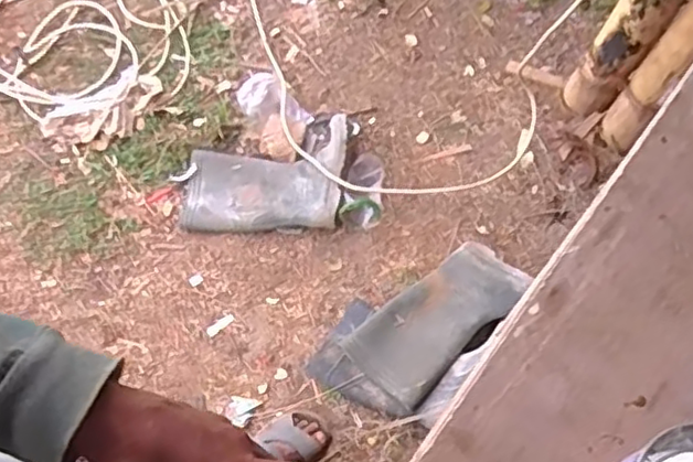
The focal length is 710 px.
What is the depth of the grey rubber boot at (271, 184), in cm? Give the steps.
Edge pixels: (187, 179), (344, 170)
True size: about 34.6 cm
Size in pixels = sqrt((344 - 187)^2 + (179 - 170)^2) = 157 px
Distance from the camera = focal length * true size / size in pixels = 710 * 34.6 / 157 = 156.5 cm
